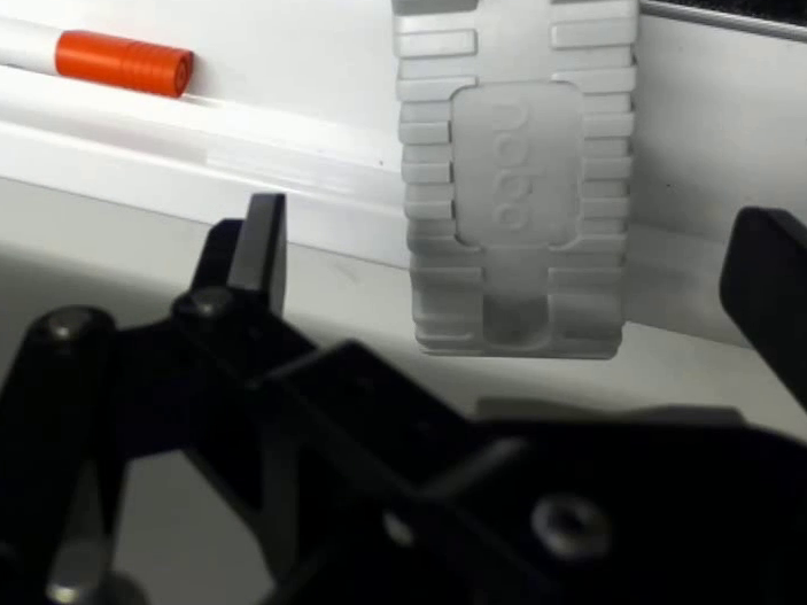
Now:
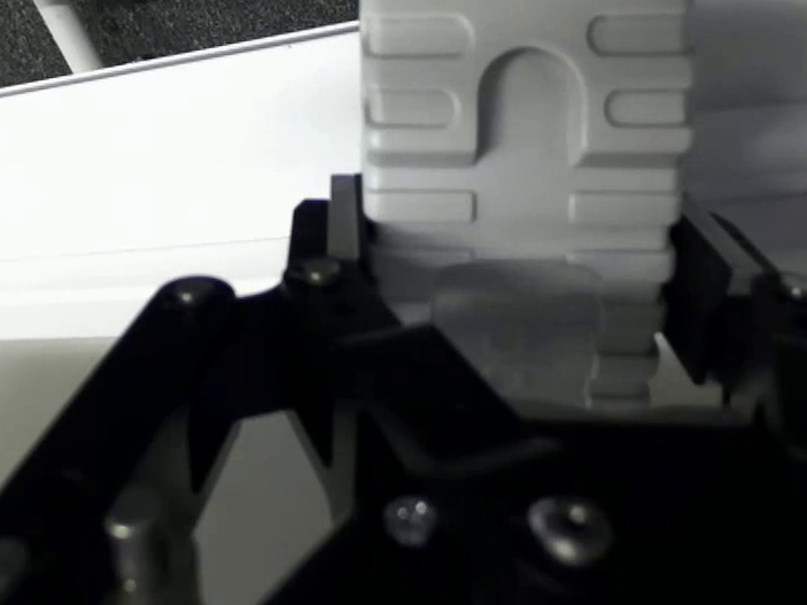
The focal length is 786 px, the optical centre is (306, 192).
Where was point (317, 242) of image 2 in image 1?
on the gripper
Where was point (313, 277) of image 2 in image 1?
on the gripper
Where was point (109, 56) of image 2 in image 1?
out of view
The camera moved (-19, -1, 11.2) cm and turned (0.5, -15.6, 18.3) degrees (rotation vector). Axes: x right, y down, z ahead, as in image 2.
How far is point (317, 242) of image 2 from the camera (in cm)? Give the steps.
Same point in image 1: it moves with the camera, so can't triangulate
Depth ≈ 14.9 cm
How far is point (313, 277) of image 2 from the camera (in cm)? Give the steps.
Same point in image 1: it moves with the camera, so can't triangulate
Depth ≈ 12.9 cm
